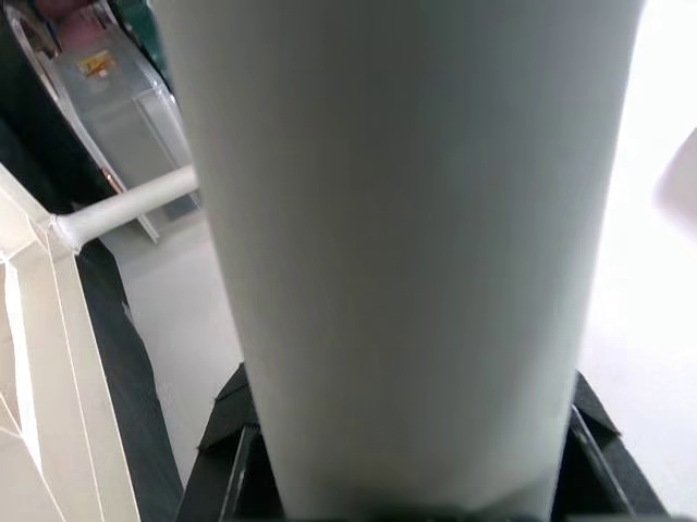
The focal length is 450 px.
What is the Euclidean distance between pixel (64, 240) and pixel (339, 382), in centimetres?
Around 58.3 cm, point to point.

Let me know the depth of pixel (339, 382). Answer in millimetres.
It's about 49 mm away.

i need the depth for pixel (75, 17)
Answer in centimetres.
About 82.5 cm.

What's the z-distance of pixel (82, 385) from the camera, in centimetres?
That's 39.1 cm.

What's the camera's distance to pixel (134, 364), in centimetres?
63.9 cm or so.

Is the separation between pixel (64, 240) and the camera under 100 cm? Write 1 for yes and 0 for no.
1

